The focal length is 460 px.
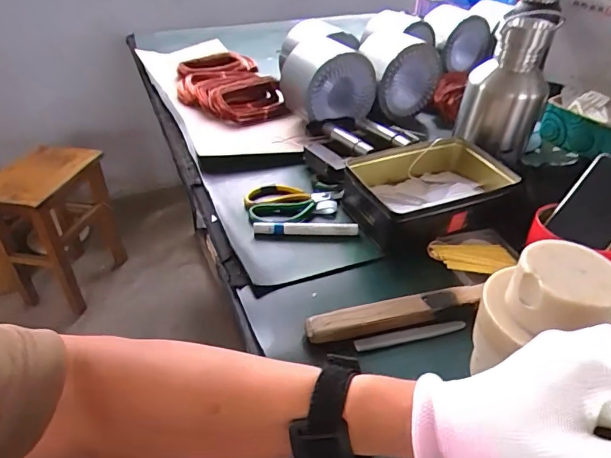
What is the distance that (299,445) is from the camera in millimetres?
274

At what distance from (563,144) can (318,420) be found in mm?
836

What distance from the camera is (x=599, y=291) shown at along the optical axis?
13.97 inches

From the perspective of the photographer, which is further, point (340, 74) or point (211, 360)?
point (340, 74)

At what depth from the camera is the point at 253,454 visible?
283 millimetres

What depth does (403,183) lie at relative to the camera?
0.726 meters

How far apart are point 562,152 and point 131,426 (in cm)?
90.0

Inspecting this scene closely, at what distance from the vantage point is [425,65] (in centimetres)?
94.1

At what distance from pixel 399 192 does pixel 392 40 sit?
1.482ft

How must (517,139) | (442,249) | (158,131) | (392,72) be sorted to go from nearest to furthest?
(442,249) < (517,139) < (392,72) < (158,131)

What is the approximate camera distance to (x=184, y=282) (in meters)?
1.789

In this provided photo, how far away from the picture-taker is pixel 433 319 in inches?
20.39

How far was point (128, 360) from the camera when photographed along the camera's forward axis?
311 millimetres

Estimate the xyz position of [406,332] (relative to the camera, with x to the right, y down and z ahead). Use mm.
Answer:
(111, 113, 504)

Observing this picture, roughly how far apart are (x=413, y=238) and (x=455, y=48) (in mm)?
728

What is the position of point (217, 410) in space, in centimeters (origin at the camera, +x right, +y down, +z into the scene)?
(-5.5, 11.4, 28.7)

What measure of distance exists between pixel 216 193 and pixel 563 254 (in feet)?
1.654

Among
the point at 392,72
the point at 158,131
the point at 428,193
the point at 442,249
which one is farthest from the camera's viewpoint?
the point at 158,131

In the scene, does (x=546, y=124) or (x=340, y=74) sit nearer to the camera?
(x=340, y=74)

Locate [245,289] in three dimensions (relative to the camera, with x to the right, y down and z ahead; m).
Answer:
(-0.071, 0.072, 0.550)

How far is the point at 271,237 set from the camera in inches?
25.13

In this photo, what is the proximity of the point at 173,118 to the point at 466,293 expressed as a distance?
2.214ft
